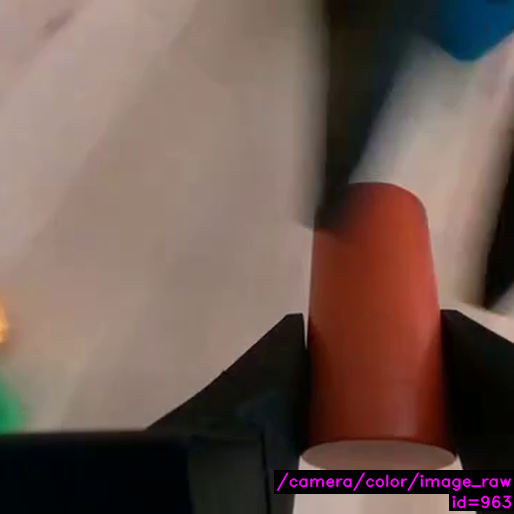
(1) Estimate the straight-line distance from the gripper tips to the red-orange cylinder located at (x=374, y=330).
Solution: roughly 0.021 m
